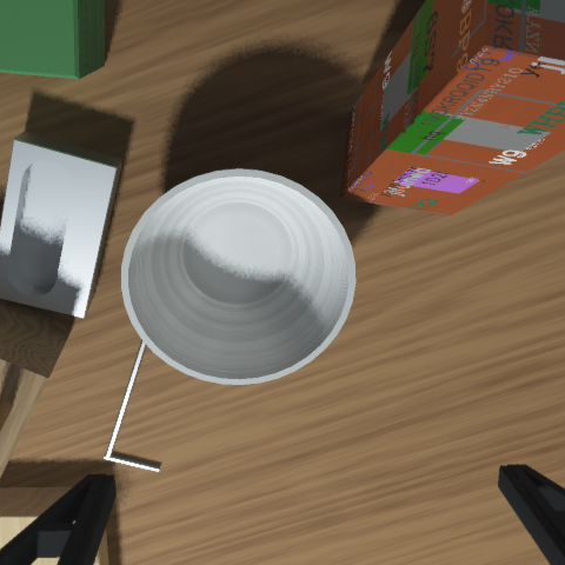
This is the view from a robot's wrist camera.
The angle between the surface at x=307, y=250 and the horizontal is 47°.
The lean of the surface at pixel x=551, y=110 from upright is 32°.
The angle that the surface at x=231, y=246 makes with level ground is 0°.
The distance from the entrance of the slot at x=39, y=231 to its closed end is 0.01 m.
